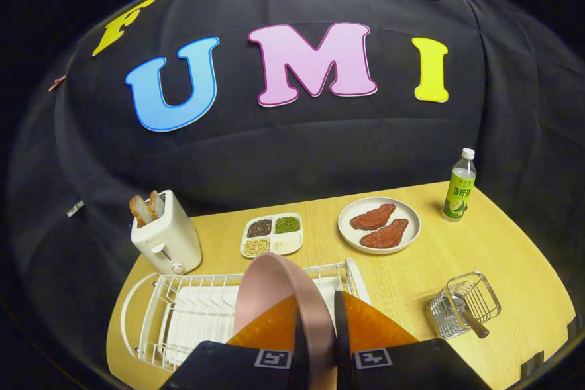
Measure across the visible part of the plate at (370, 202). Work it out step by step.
True size ≈ 20.6 cm
Edges: (338, 225), (421, 225)
Size in pixels = 421 - 338 = 83 px
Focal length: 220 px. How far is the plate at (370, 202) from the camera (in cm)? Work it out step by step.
Distance from the camera = focal length × true size / size in pixels = 220 × 20.6 / 83 = 54.6 cm
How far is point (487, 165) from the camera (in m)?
0.772
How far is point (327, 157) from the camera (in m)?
0.638
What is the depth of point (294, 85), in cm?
48.7
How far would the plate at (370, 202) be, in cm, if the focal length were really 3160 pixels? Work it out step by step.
Distance from the camera = focal length × true size / size in pixels = 3160 × 20.6 / 83 = 784.3 cm
